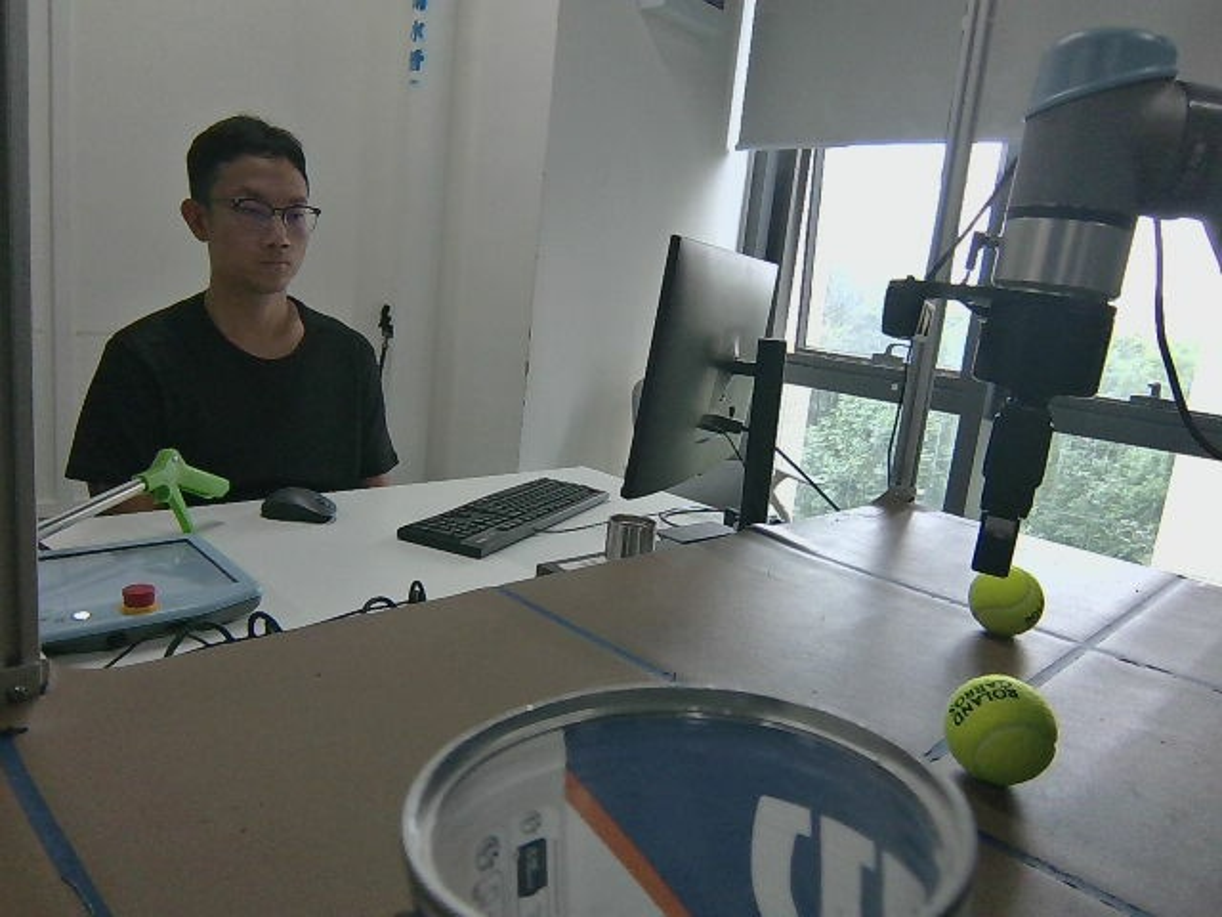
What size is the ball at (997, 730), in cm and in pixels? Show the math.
Real size ≈ 6.5 cm
Edge pixels: (946, 730), (1056, 730)
Size in the image = 1056 - 946 = 110 px
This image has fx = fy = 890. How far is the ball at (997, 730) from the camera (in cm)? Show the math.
Depth = focal length * real size / size in the image = 890 * 6.5 / 110 = 52.6 cm
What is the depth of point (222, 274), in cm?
139.9
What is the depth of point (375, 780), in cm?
50.4
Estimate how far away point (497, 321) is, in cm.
258.2
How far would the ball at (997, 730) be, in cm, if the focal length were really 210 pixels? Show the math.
Depth = focal length * real size / size in the image = 210 * 6.5 / 110 = 12.4 cm
